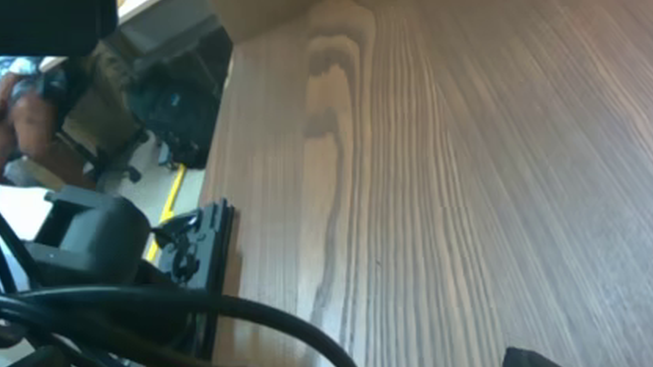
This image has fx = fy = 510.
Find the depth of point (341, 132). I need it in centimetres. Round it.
Approximately 54 centimetres.
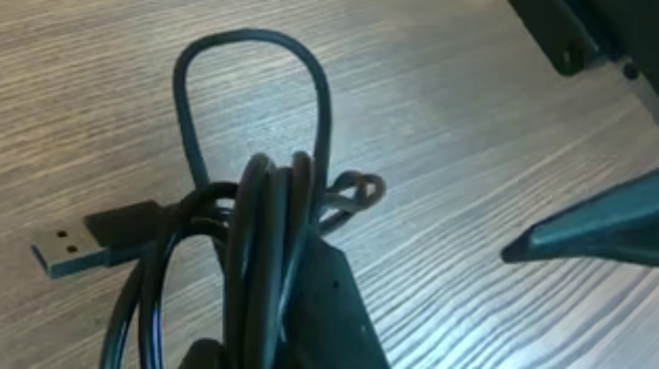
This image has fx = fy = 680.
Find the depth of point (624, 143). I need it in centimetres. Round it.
Approximately 59 centimetres.
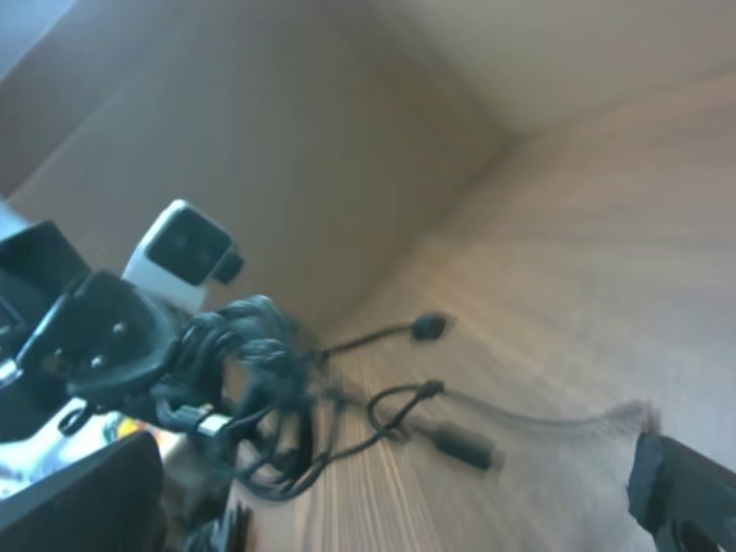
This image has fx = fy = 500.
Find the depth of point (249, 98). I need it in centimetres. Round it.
Approximately 95 centimetres.
